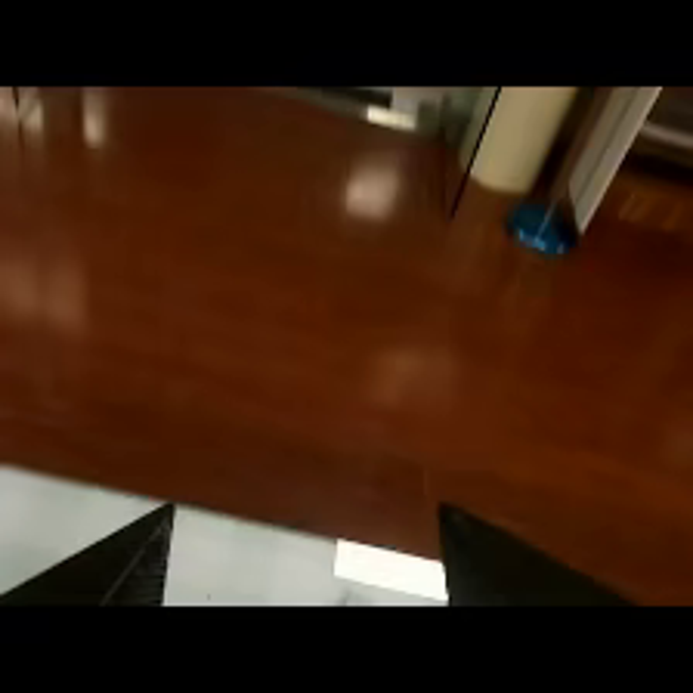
How far is the spot at pixel x=255, y=580 from me, looking through this camera? Tell me briefly. The camera is 0.527 m from the spot at pixel x=255, y=580.
The spot at pixel x=146, y=546 from the spot at pixel x=69, y=580, distance? Tell me briefly. Roughly 0.028 m in a straight line.
Say whether the spot at pixel x=512, y=586 is located less than 0.4 m from the camera that shot this. True or false? true
What depth would a depth sensor at the camera report for the spot at pixel x=153, y=539? Tell me briefly. Roughly 0.171 m from the viewpoint.
How much farther than the spot at pixel x=69, y=580 is the spot at pixel x=146, y=546 from the camera? Tell me briefly. Around 0.026 m deeper.
What depth does the camera see the spot at pixel x=112, y=561 at? Tell me briefly. 0.153 m from the camera.
Could you estimate how far the spot at pixel x=218, y=567 is from the camera? Tell me briefly. Estimated at 0.526 m.
